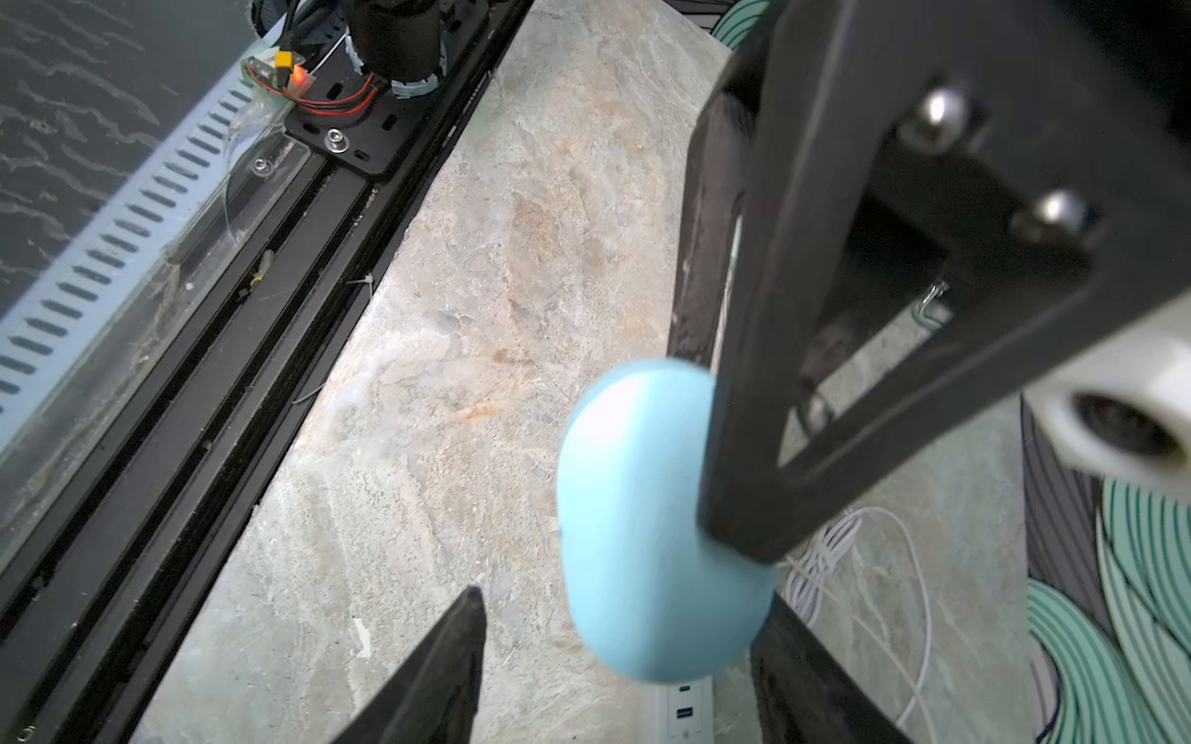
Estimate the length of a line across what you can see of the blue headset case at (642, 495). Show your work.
Physical span ≈ 5.5 cm
Endpoints: (604, 374), (699, 678)
Span in pixels = sqrt((699 - 604)^2 + (678 - 374)^2) = 318 px
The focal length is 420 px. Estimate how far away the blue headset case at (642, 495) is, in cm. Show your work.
Distance = focal length * physical span / span in pixels = 420 * 5.5 / 318 = 7.3 cm
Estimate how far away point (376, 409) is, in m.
0.284
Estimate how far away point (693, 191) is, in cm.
9.6
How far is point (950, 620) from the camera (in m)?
0.413
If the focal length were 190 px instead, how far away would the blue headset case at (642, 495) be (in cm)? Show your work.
Distance = focal length * physical span / span in pixels = 190 * 5.5 / 318 = 3.3 cm
